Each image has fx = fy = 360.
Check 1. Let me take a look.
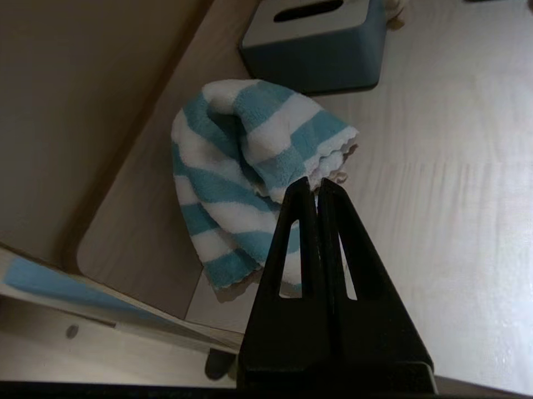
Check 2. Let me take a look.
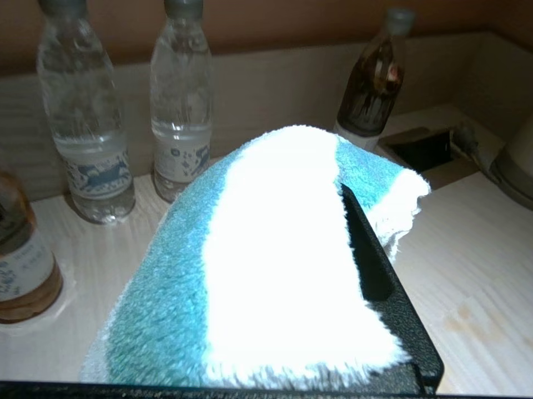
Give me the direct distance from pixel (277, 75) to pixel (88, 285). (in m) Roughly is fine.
0.33
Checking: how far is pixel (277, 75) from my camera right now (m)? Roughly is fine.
0.47
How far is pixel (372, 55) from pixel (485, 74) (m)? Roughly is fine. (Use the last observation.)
0.42
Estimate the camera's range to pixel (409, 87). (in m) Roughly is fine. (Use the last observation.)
0.64
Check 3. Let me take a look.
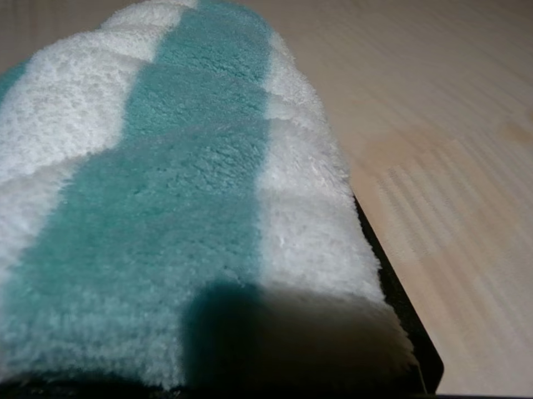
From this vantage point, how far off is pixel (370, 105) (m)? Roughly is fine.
0.22
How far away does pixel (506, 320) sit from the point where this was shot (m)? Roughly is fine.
0.15
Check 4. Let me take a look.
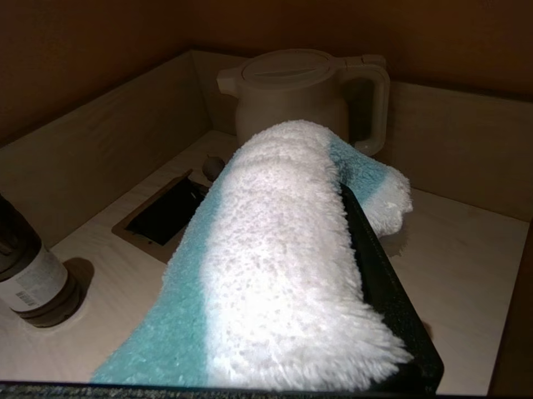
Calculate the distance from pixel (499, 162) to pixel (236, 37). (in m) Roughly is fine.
0.40
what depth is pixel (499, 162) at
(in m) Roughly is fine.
0.40
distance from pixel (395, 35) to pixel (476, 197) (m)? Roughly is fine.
0.22
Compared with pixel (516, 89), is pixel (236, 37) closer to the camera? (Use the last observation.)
No
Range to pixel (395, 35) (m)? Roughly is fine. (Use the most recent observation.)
0.41
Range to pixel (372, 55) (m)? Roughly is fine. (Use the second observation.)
0.40
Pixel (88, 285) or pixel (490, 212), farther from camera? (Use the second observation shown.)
pixel (490, 212)
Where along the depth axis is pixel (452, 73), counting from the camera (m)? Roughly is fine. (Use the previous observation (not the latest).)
0.23
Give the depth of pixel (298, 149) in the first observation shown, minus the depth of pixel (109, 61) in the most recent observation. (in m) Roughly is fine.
-0.17
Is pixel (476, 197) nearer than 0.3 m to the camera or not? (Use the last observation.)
No
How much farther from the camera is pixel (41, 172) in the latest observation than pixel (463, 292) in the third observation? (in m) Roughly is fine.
0.31
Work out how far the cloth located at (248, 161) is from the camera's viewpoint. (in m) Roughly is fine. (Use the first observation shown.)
0.33
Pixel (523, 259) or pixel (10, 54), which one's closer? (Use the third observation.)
pixel (523, 259)
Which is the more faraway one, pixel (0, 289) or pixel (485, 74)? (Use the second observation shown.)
pixel (485, 74)
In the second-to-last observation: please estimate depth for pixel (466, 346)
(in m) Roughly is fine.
0.14
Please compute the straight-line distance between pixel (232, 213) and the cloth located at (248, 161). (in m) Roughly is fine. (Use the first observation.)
0.05
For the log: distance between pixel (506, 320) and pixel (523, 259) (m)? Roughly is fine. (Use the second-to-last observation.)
0.03
